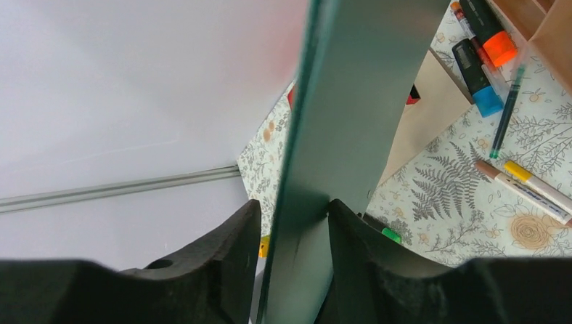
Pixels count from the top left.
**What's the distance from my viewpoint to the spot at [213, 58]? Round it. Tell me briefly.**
Estimated at 61 centimeters.

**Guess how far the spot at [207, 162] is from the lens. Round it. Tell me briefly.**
102 centimeters from the camera.

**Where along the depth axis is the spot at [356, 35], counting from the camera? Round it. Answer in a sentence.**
It's roughly 10 centimeters from the lens.

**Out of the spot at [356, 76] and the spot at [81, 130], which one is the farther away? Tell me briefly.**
the spot at [81, 130]

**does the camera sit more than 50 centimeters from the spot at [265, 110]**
Yes

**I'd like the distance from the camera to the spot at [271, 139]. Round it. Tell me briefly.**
88 centimeters or so.

